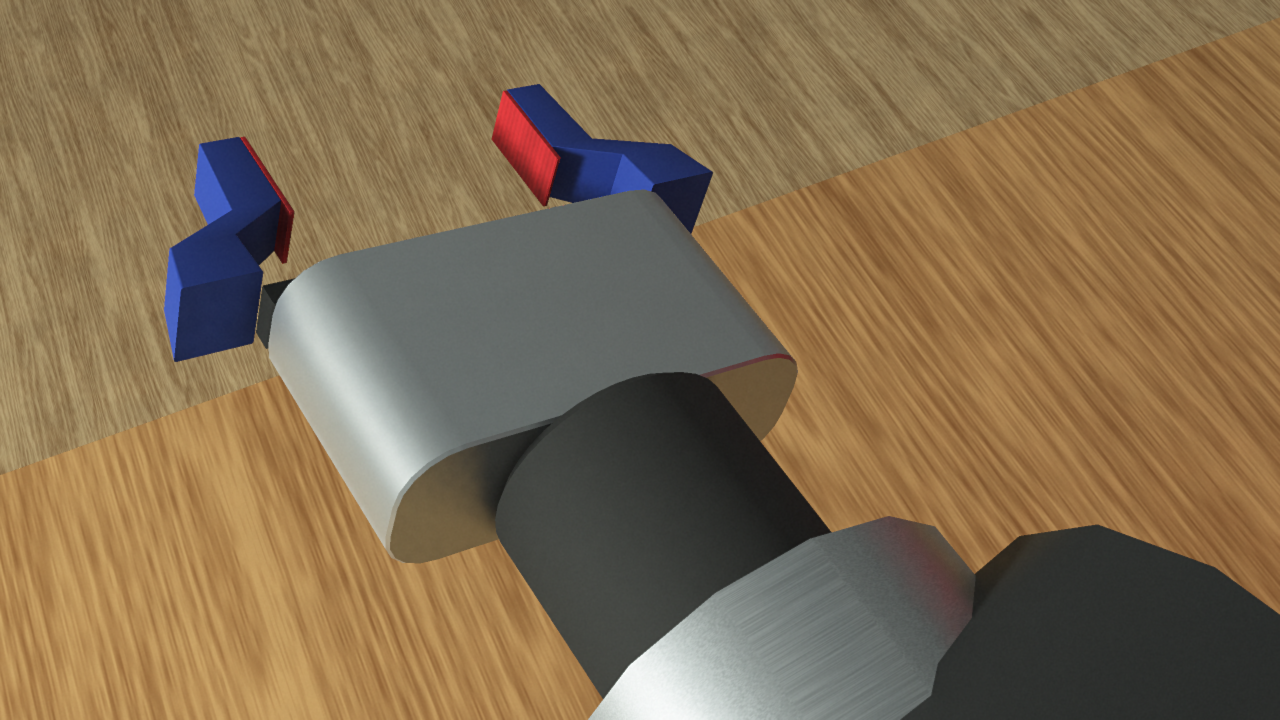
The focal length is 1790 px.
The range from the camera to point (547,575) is 33.2 centimeters.
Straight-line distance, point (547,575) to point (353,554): 47.4 centimeters.
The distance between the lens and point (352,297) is 34.8 centimeters.
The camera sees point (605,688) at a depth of 32.5 centimeters.
